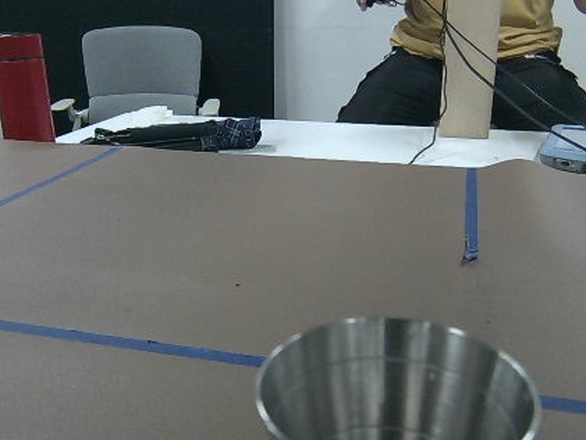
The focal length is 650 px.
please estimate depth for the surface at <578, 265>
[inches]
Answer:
17.5 inches
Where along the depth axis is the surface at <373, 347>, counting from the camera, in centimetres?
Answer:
13.8 centimetres
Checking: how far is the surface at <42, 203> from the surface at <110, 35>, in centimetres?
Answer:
196.3 centimetres
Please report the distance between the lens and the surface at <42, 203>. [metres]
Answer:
0.576 metres
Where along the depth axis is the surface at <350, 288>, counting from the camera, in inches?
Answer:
16.2 inches
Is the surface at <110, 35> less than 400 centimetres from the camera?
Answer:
yes
